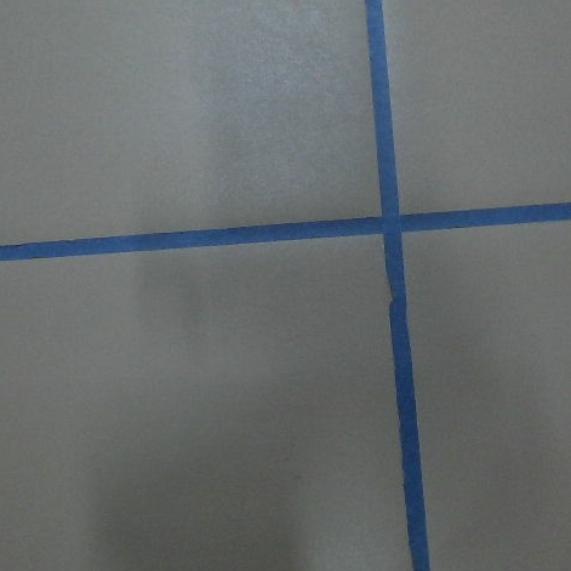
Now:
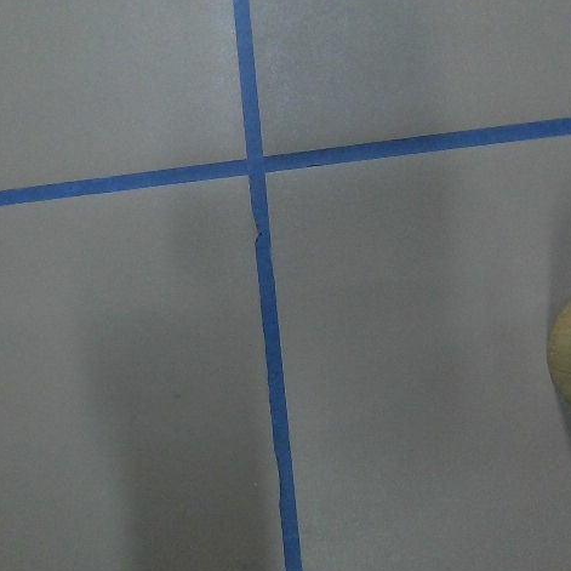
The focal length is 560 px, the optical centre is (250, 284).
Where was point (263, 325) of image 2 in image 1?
[397, 400]
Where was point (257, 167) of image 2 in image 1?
[393, 226]
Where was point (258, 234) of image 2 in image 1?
[393, 298]
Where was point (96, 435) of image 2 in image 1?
[200, 520]
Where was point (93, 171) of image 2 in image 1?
[210, 222]
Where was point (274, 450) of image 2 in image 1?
[408, 545]
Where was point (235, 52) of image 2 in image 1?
[371, 104]
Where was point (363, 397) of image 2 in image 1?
[511, 486]
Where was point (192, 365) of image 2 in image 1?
[314, 442]
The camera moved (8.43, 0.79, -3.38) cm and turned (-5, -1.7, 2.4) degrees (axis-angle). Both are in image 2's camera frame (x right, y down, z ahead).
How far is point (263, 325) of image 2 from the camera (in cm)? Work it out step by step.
Same point in image 1: (397, 400)
Lens distortion: small
Corrected for the turn = (397, 400) rotated by (5, 1.7, -2.4) degrees = (416, 344)
Disparity in x = 416 - 263 = 153 px
Pixels from centre = 416 - 250 = 166 px
Depth = (focal length * move right - pixels from centre * move ahead) / disparity = (560 * 8.43 - 166 * (-3.38)) / 153 = (4720.8 - (-561.08)) / 153 = 5281.88 / 153 = 34.5 cm
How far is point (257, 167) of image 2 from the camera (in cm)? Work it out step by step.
Same point in image 1: (393, 226)
Lens distortion: small
Corrected for the turn = (393, 226) rotated by (5, 1.7, -2.4) degrees = (409, 169)
Disparity in x = 409 - 257 = 152 px
Pixels from centre = 409 - 250 = 159 px
Depth = (focal length * move right - pixels from centre * move ahead) / disparity = (560 * 8.43 - 159 * (-3.38)) / 152 = (4720.8 - (-537.42)) / 152 = 5258.22 / 152 = 34.6 cm
